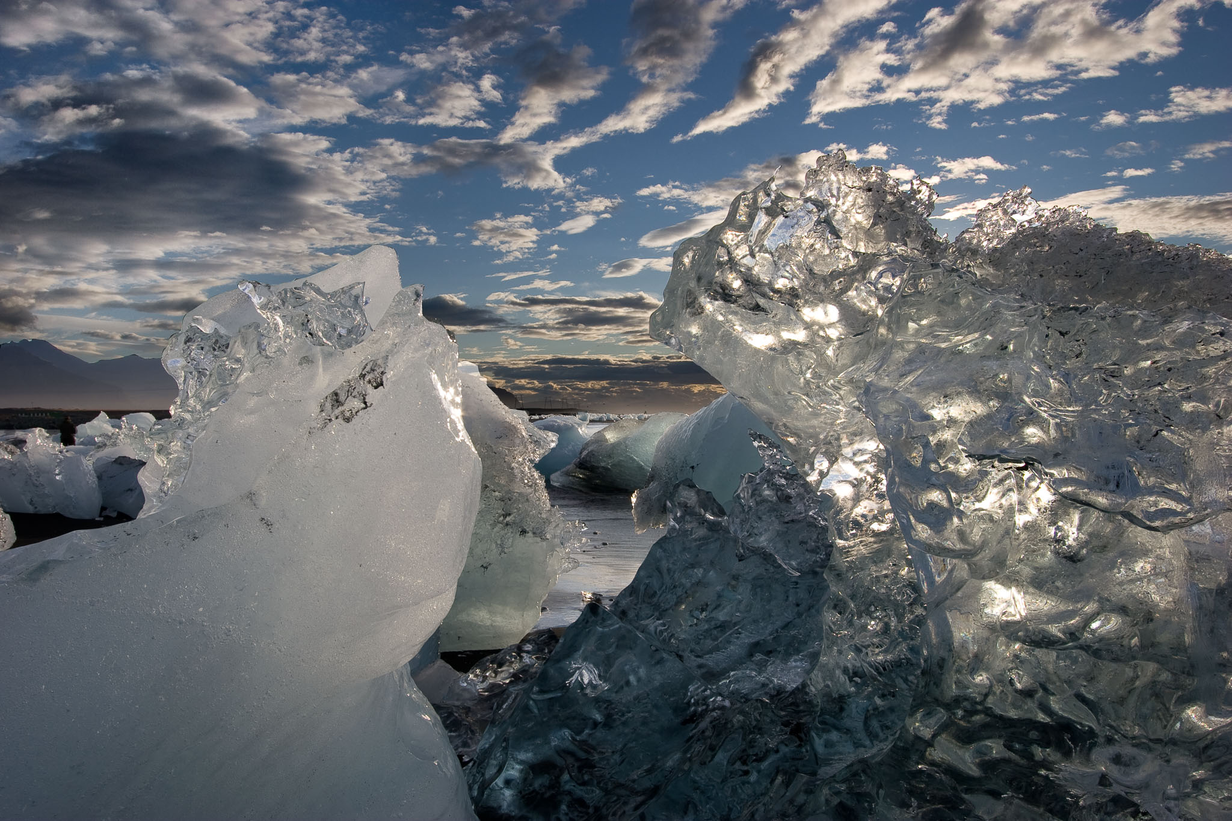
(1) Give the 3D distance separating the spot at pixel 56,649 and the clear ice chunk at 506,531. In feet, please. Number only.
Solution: 3.6
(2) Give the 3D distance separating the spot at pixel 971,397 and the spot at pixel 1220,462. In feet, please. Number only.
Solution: 1.1
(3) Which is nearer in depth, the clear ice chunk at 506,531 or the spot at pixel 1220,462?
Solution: spot at pixel 1220,462
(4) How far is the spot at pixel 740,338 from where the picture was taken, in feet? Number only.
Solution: 4.9
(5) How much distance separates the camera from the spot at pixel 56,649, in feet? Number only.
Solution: 3.7
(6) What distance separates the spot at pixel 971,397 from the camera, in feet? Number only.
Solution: 4.2
